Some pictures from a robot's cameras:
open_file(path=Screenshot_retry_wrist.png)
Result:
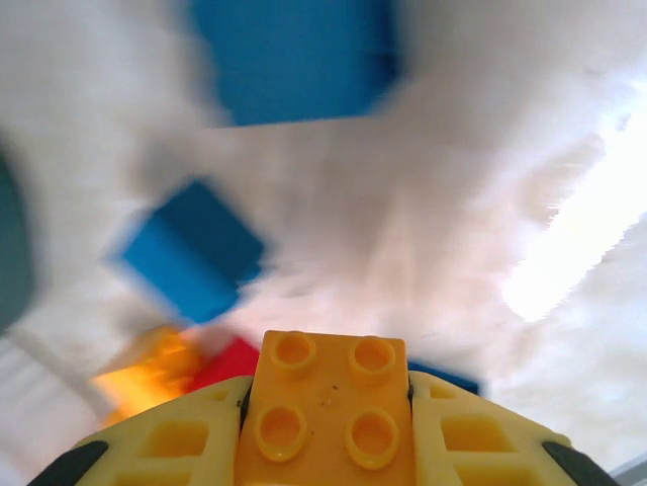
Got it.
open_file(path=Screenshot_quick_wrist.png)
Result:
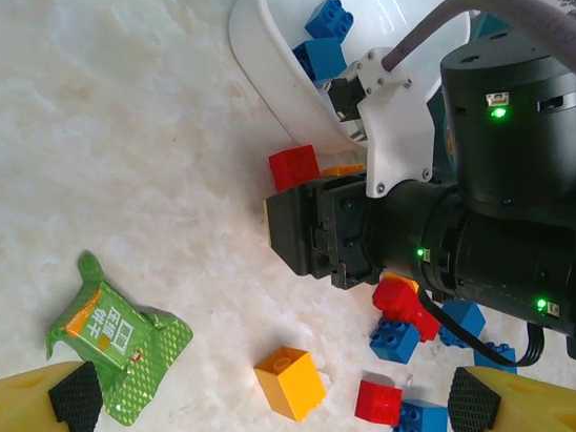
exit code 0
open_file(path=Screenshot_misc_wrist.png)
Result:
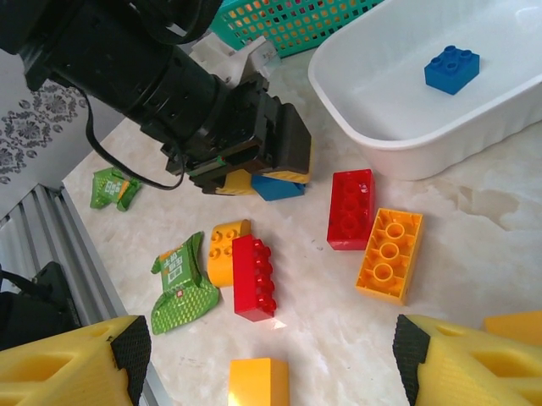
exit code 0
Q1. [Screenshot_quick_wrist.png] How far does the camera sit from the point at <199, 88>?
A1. Around 30.5 cm.

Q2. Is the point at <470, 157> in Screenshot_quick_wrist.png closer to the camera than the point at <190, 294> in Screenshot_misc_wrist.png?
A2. Yes.

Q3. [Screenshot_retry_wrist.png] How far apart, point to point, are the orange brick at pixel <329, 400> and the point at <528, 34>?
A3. Around 8.9 cm.

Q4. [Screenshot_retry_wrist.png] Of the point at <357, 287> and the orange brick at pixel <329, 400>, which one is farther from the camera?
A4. The point at <357, 287>.

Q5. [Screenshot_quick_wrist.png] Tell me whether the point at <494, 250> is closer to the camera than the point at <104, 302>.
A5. Yes.

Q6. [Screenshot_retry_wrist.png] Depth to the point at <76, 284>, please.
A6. Around 22.3 cm.

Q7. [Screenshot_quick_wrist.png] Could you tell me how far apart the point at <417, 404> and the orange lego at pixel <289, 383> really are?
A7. Around 16.3 cm.

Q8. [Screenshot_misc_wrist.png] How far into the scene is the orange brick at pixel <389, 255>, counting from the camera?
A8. Around 23.9 cm.

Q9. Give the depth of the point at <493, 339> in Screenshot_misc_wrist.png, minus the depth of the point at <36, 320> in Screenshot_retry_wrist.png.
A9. -19.8 cm.

